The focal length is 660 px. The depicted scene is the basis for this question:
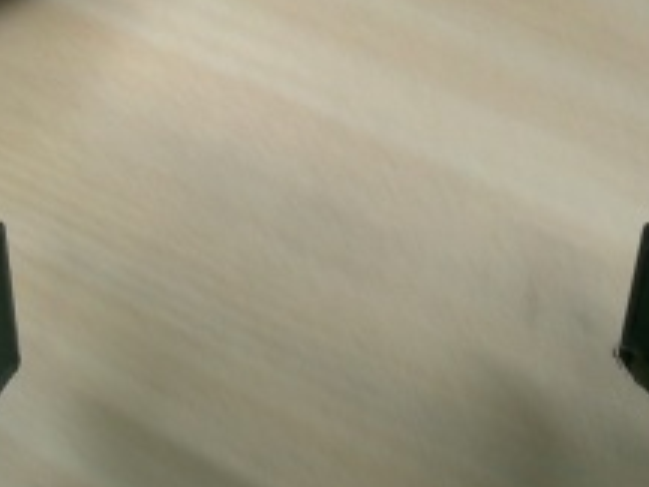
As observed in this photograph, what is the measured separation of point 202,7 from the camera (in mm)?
171

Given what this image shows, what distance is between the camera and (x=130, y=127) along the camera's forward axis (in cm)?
15.7

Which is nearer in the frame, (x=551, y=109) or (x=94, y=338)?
(x=94, y=338)

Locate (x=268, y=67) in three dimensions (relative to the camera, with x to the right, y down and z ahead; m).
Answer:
(-0.015, -0.046, 0.166)

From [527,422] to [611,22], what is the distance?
0.11 m

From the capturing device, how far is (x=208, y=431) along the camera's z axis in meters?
0.14

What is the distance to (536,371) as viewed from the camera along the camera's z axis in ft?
0.48

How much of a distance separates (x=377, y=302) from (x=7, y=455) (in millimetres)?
84

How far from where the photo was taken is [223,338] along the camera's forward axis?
0.14 m

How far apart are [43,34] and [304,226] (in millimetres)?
88

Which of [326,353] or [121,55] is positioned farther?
[121,55]

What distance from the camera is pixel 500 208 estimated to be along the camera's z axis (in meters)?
0.16

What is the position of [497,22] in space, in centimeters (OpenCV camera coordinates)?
(4.6, -5.9, 17.6)

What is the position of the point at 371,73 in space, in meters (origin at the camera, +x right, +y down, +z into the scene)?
(0.012, -0.044, 0.167)

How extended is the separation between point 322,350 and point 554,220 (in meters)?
0.06

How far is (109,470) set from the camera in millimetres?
131

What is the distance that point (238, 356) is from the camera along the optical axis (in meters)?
0.14

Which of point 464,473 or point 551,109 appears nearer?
point 464,473

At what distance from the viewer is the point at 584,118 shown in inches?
6.58

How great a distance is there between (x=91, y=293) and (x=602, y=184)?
122 millimetres
